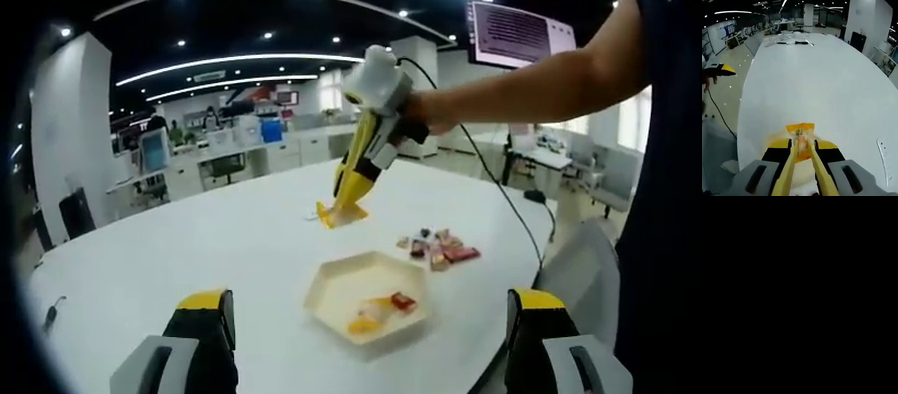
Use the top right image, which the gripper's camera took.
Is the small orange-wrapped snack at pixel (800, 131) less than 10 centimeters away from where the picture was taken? no
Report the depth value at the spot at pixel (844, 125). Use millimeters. 319 millimeters
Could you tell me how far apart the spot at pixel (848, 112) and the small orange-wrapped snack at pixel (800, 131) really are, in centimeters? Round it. 30 centimeters
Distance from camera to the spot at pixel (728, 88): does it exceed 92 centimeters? yes
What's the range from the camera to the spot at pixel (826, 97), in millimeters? 406 millimeters
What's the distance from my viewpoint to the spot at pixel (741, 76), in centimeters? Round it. 219 centimeters
